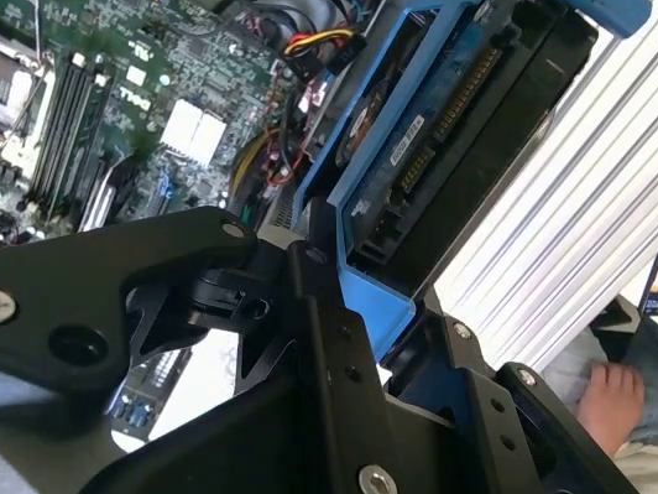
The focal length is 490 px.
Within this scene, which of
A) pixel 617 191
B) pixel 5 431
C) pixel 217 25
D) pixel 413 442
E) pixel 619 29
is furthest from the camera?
pixel 617 191

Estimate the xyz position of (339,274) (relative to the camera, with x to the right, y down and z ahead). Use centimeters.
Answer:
(0.3, 0.7, 12.2)

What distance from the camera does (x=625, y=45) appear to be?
41.0cm

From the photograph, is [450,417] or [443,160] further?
[443,160]

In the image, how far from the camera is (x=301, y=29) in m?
0.401

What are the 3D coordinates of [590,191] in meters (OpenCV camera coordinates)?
(0.252, -0.054, 0.462)

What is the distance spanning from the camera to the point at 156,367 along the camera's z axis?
0.437 m

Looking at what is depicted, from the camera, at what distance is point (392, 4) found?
26.7 centimetres

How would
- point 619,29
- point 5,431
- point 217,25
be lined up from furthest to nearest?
point 217,25 → point 619,29 → point 5,431

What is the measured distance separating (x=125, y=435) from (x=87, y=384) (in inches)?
14.87

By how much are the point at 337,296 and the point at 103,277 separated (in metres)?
0.044

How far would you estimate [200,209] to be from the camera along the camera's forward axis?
0.107 metres

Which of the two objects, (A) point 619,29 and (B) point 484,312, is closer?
(A) point 619,29

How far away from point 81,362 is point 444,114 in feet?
0.301

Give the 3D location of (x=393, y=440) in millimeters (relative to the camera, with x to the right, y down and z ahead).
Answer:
(10, 28, 71)

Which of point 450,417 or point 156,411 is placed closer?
point 450,417

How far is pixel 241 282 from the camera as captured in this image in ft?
0.336

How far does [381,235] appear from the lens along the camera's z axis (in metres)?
0.126

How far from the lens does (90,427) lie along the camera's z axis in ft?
0.219

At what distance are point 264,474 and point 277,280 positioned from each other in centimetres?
4.9

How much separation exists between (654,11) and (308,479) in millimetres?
486

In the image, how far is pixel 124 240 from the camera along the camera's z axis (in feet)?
0.290

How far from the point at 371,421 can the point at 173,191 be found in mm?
418
